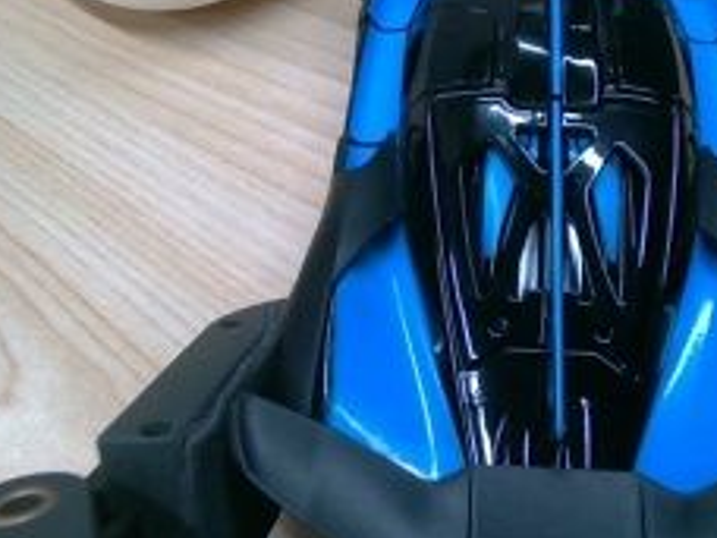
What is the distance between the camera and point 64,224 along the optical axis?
0.454 ft

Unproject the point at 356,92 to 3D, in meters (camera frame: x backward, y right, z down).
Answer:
(-0.097, 0.000, -0.024)

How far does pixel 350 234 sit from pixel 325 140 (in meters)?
0.061

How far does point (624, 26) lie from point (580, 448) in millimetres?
53

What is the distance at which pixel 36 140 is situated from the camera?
0.494 ft

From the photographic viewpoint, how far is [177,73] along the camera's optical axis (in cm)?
15.5

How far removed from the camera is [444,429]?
0.072 meters

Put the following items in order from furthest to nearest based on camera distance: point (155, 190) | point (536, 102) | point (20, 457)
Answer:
point (155, 190) → point (20, 457) → point (536, 102)

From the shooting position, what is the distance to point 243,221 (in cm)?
13.3

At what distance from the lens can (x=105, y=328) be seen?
12.5 centimetres

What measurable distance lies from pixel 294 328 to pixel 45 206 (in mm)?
80

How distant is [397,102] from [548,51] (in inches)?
0.83

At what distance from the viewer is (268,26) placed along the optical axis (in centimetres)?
16.0

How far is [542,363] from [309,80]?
97 millimetres

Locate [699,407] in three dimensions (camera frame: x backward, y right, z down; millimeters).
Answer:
(-69, 37, 15)

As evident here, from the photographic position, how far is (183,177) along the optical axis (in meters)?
0.140

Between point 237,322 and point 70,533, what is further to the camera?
point 237,322

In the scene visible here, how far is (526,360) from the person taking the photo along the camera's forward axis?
0.072 meters

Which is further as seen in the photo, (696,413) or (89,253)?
(89,253)

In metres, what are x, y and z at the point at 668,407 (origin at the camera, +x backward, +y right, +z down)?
(-0.069, 0.033, 0.015)

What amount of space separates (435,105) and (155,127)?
8.2 centimetres

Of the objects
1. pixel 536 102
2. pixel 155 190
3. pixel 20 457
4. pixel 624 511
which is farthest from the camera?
pixel 155 190

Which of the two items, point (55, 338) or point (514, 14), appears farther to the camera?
point (55, 338)
